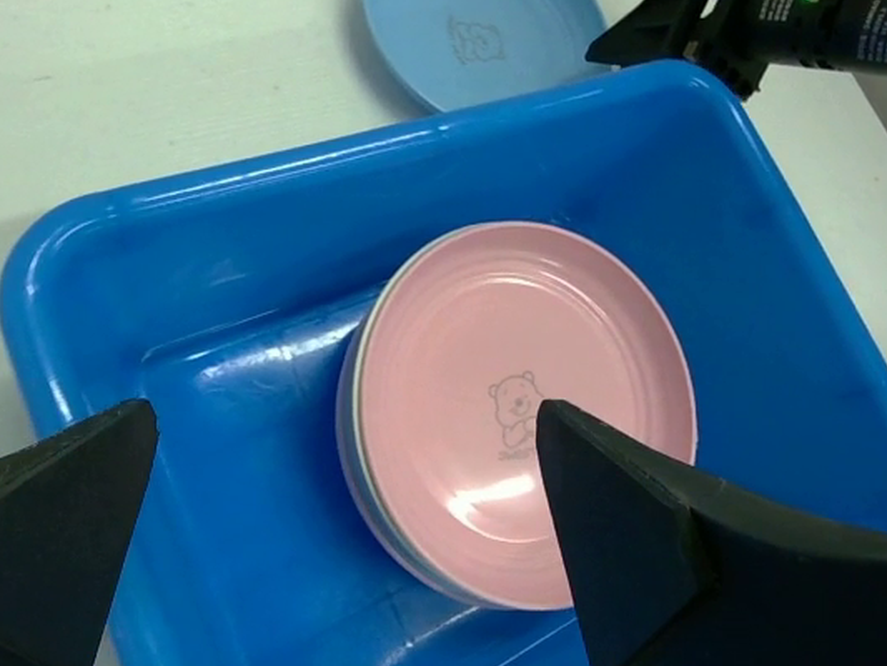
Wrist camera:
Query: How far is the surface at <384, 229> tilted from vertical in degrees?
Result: 11 deg
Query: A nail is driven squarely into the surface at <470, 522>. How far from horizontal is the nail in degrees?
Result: 68 deg
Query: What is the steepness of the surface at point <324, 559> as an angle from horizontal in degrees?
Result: 0 deg
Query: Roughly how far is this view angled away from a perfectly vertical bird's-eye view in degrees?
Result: 28 deg
